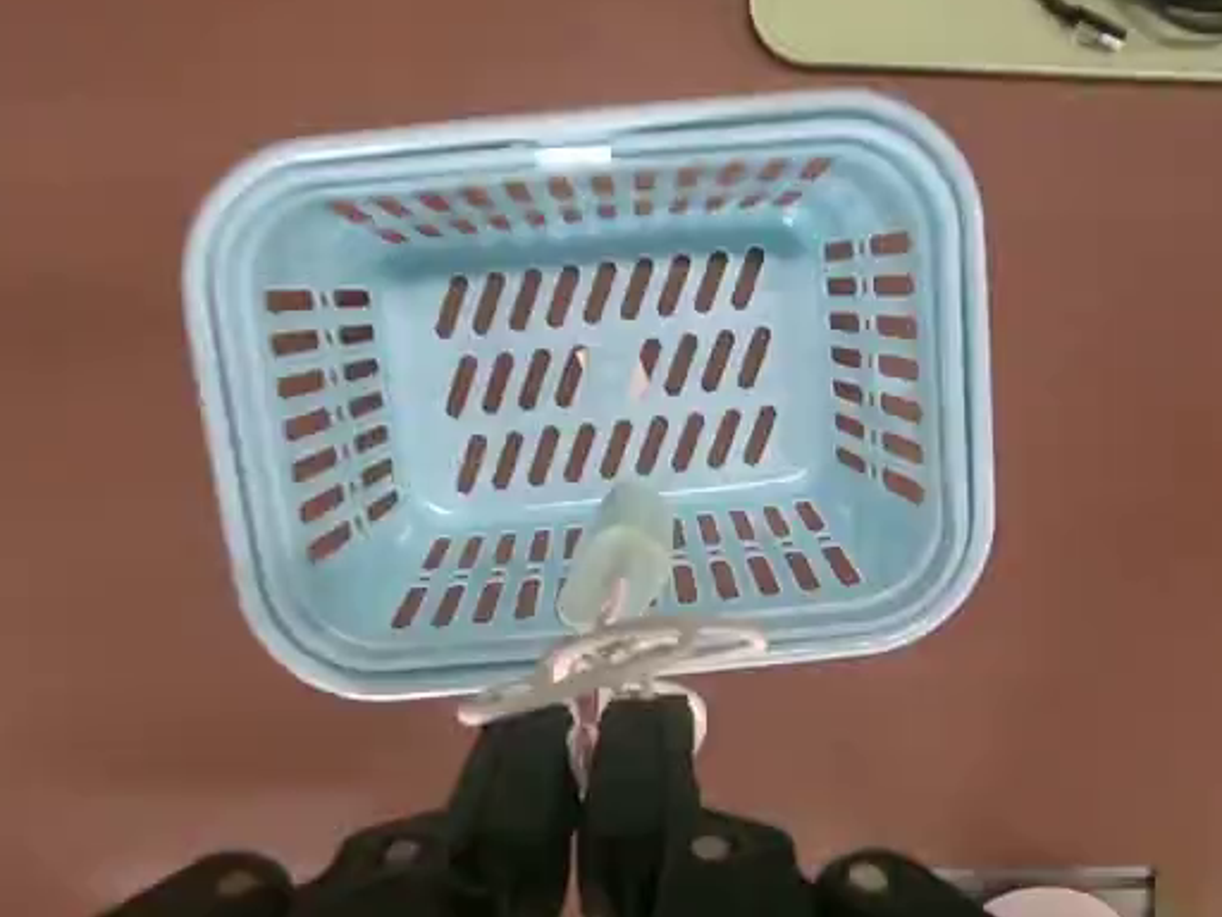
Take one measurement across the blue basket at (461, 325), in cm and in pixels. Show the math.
Physical size ≈ 32.2 cm
Edges: (207, 431), (987, 358)
Size in the image = √((987 − 207)² + (431 − 358)²) = 783 px
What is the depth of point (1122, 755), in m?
0.608
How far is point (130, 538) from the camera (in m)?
0.564
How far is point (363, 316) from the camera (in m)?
0.510
